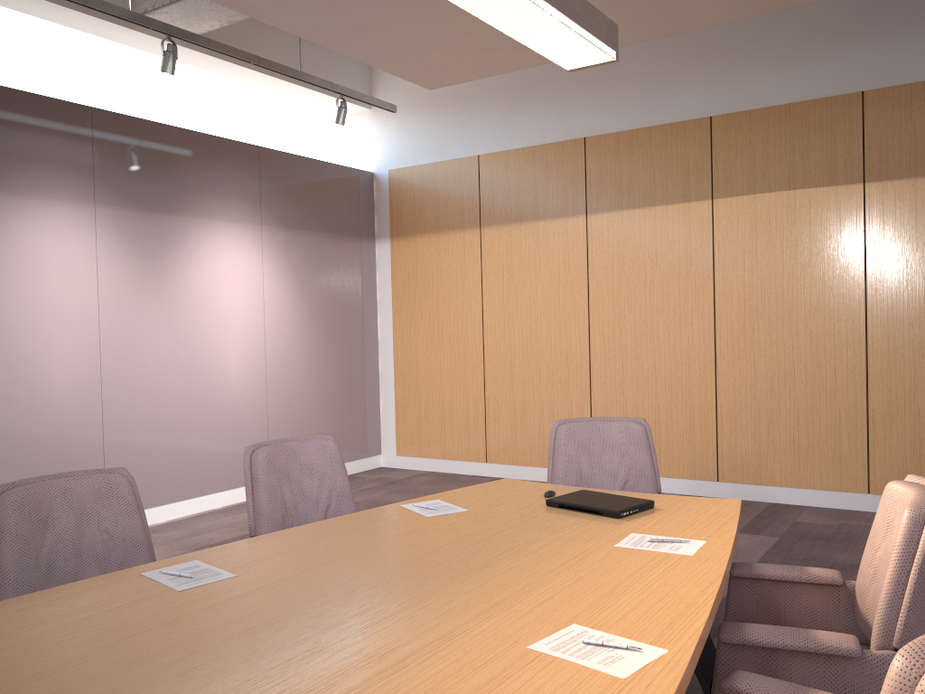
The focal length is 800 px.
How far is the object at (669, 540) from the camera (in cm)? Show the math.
Edge pixels: (648, 539), (691, 541)
Physical size ≈ 12.9 cm
Size in the image = sqrt((691 - 648)^2 + (541 - 539)^2) = 43 px
Distance from the camera = focal length * physical size / size in the image = 800 * 12.9 / 43 = 240.0 cm
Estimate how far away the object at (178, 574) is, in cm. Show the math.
Edge pixels: (159, 571), (193, 576)
Physical size ≈ 9.3 cm
Size in the image = sqrt((193 - 159)^2 + (576 - 571)^2) = 34 px
Distance from the camera = focal length * physical size / size in the image = 800 * 9.3 / 34 = 218.8 cm
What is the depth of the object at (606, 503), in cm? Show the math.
Edge pixels: (545, 501), (654, 502)
Physical size ≈ 39.3 cm
Size in the image = sqrt((654 - 545)^2 + (502 - 501)^2) = 109 px
Distance from the camera = focal length * physical size / size in the image = 800 * 39.3 / 109 = 288.4 cm
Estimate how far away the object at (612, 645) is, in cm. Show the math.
Edge pixels: (581, 641), (642, 649)
Physical size ≈ 12.5 cm
Size in the image = sqrt((642 - 581)^2 + (649 - 641)^2) = 62 px
Distance from the camera = focal length * physical size / size in the image = 800 * 12.5 / 62 = 161.3 cm
